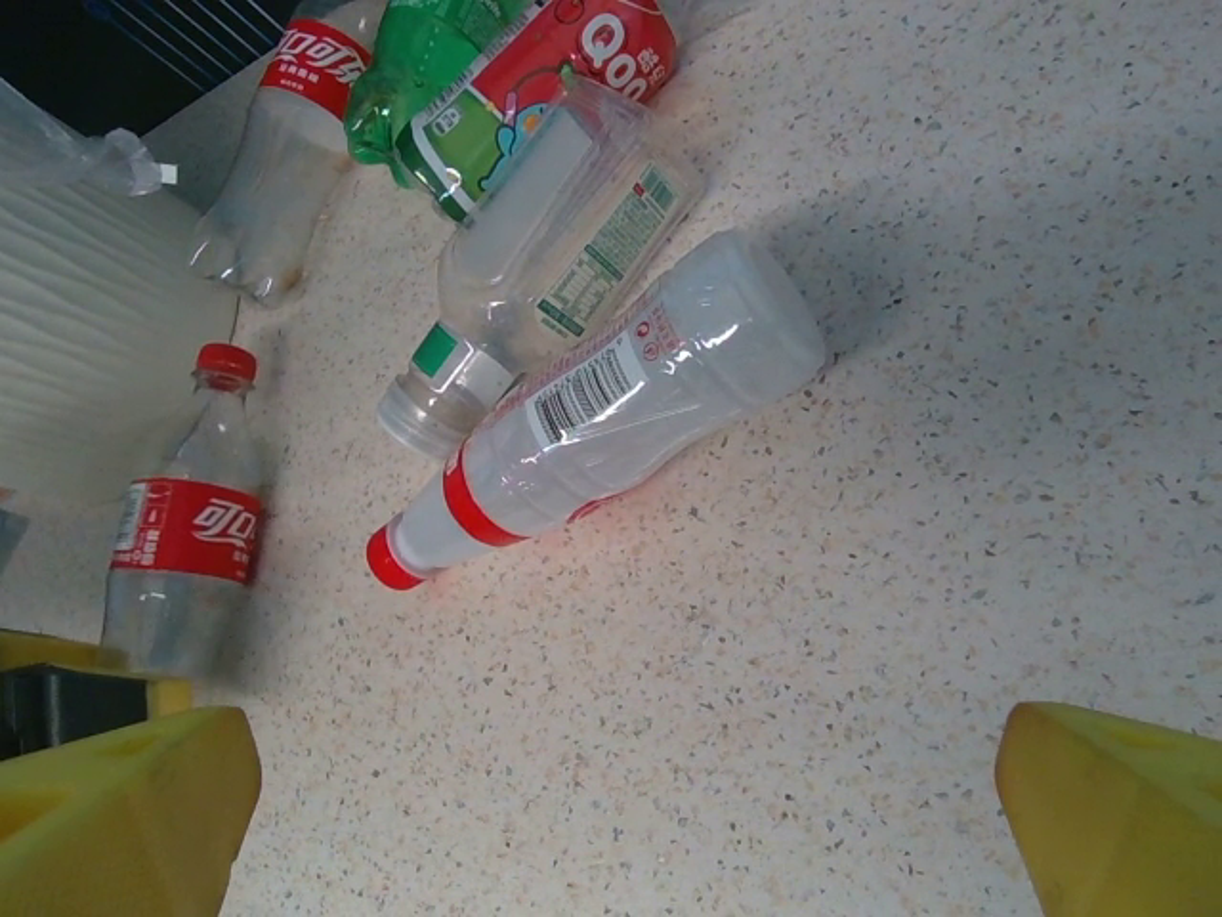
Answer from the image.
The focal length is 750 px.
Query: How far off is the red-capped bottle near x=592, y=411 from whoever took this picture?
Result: 0.244 meters
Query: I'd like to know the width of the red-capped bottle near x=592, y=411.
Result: 0.050 meters
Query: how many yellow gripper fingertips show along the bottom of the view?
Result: two of them
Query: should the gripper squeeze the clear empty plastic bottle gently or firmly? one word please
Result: gently
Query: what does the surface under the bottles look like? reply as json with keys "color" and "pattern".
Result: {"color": "off-white", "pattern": "speckled"}
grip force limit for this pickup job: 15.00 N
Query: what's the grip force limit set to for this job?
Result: the grip force limit is set to 15.00 N.
